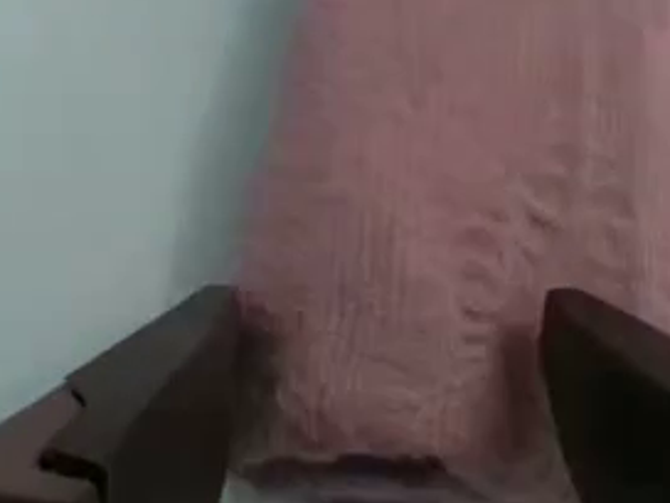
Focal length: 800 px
Please tell me whether pixel (540, 228) or pixel (602, 491) is farther from the camera. Reply in plain English.
=> Of the two, pixel (540, 228) and pixel (602, 491), the farther is pixel (540, 228).
Distance of pixel (666, 191) from the lens? Reply in plain English.
=> As far as I can tell, pixel (666, 191) is 16.0 cm from the camera.
Which one is less deep in the scene, pixel (109, 353) or pixel (530, 40)? Reply in plain English.
=> Looking at pixel (109, 353) and pixel (530, 40), the camera sits closer to pixel (109, 353).
